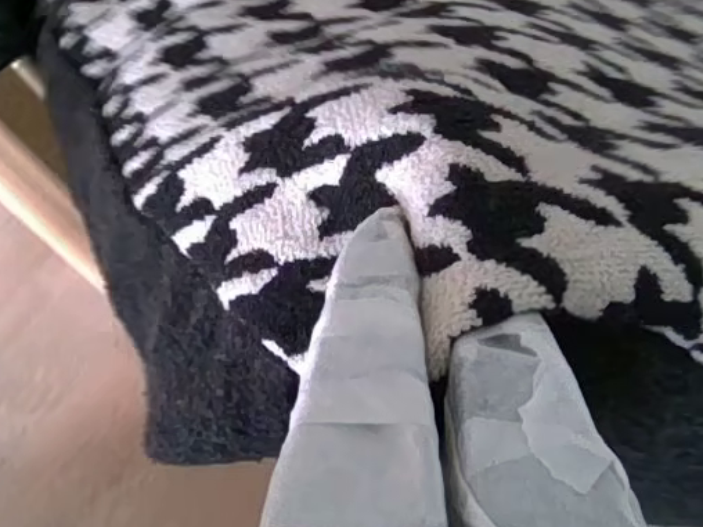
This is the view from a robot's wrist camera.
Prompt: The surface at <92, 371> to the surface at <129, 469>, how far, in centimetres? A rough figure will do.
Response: Approximately 26 cm

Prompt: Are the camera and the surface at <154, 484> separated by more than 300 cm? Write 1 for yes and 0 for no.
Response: 0

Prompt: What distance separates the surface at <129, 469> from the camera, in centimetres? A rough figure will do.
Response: Approximately 143 cm

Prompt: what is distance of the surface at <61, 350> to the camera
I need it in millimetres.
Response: Approximately 1695 mm

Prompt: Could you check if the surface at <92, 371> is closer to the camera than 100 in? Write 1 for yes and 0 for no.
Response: 1

